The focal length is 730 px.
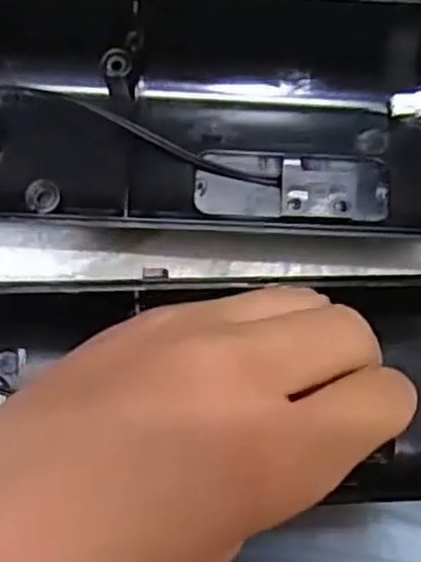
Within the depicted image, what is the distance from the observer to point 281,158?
232mm

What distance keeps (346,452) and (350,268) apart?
86 mm

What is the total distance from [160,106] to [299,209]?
0.06 metres

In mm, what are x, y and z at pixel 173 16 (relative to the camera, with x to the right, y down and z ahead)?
(-12, -87, 247)

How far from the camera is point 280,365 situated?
15.8cm

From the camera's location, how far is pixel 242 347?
0.15 metres

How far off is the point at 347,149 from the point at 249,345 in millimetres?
101

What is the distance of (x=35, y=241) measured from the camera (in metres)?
0.23

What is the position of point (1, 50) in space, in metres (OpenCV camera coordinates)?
(-0.066, -0.073, 0.239)

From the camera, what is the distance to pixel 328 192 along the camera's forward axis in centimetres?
22.4

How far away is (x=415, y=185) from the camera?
0.751 feet

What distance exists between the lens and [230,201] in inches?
9.09

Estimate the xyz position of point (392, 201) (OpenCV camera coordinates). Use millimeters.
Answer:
(57, -25, 228)

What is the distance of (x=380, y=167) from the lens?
0.757 ft

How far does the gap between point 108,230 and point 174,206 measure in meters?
0.02

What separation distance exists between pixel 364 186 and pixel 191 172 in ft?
0.18

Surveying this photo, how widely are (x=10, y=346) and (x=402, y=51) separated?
159 millimetres

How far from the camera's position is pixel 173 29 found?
248mm
